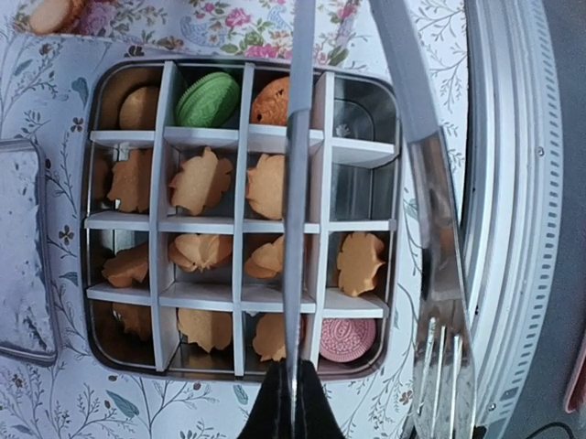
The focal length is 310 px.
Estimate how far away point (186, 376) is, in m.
0.157
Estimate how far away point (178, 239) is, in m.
0.166
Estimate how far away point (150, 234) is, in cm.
15.2
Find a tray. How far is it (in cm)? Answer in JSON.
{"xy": [367, 104], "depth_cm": 20.4}
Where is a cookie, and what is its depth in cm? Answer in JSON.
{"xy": [202, 180], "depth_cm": 17.7}
